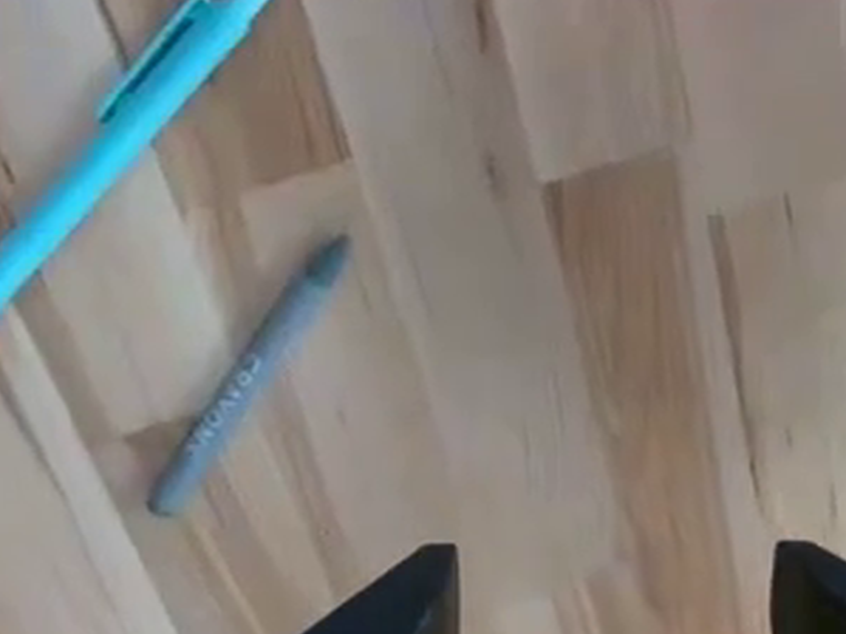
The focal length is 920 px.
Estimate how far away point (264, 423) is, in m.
0.245
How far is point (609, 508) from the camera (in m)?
0.281
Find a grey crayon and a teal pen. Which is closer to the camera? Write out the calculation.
Grey crayon: pixel (301, 304), depth ≈ 23.5 cm
Teal pen: pixel (199, 38), depth ≈ 20.6 cm
Comparison: 20.6 < 23.5
Closer to the camera: teal pen
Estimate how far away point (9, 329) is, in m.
0.222
